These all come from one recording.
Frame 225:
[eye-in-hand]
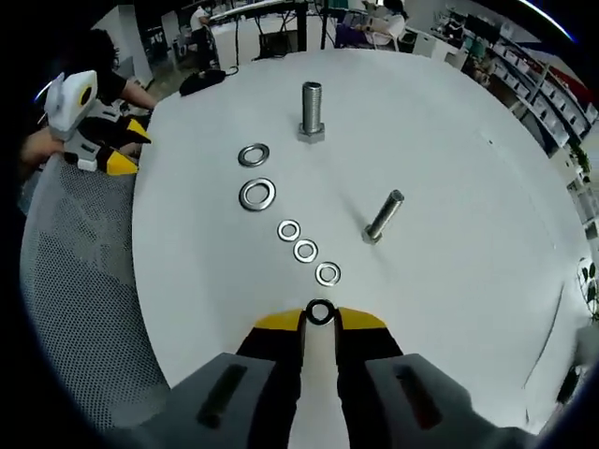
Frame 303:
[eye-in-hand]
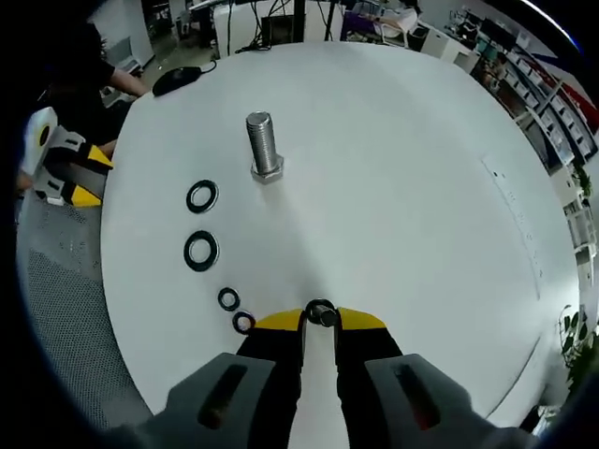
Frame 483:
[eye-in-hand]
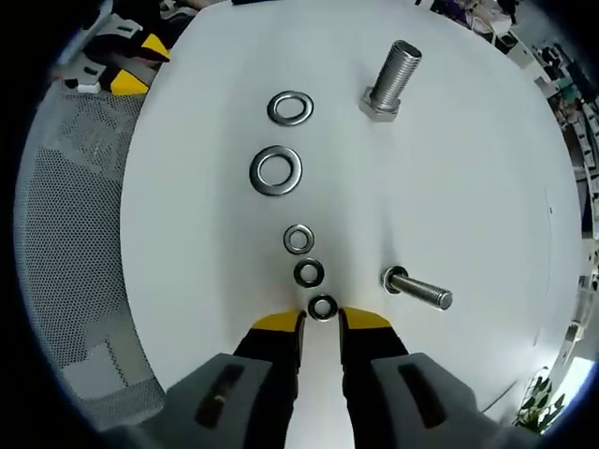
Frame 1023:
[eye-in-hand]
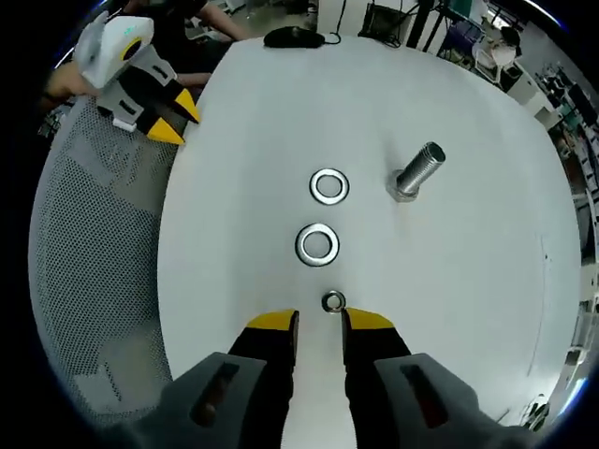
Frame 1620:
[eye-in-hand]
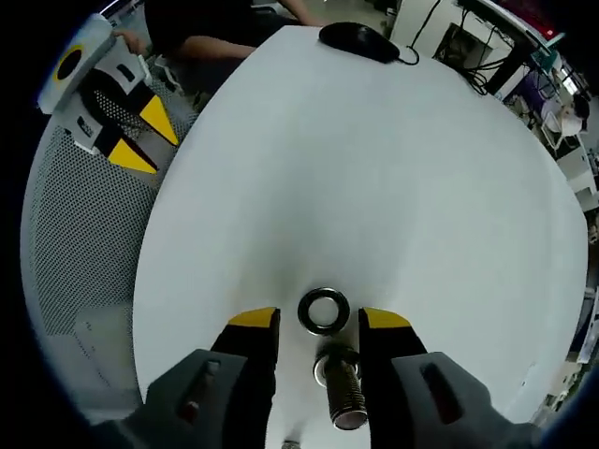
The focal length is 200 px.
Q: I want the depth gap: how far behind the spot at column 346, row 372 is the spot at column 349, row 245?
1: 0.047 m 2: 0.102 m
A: 1: 0.047 m
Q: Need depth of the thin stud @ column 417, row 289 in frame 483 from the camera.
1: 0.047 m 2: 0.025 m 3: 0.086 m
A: 3: 0.086 m
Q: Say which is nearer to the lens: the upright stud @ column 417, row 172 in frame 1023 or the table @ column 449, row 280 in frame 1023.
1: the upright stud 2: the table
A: 1: the upright stud
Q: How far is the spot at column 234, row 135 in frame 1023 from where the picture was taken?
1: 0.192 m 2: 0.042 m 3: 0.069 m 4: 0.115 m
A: 1: 0.192 m
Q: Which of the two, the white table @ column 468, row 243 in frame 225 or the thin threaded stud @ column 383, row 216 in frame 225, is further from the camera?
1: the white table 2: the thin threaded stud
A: 1: the white table
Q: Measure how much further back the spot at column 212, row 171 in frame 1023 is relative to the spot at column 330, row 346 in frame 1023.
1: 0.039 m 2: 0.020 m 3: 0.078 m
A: 1: 0.039 m
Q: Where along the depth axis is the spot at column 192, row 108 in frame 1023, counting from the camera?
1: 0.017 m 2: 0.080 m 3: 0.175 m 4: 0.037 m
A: 3: 0.175 m
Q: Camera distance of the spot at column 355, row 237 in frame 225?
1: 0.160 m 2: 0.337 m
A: 1: 0.160 m
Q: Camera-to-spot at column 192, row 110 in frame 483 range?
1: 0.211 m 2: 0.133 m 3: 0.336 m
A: 2: 0.133 m
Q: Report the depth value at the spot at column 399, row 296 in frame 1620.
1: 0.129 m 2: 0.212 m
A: 1: 0.129 m
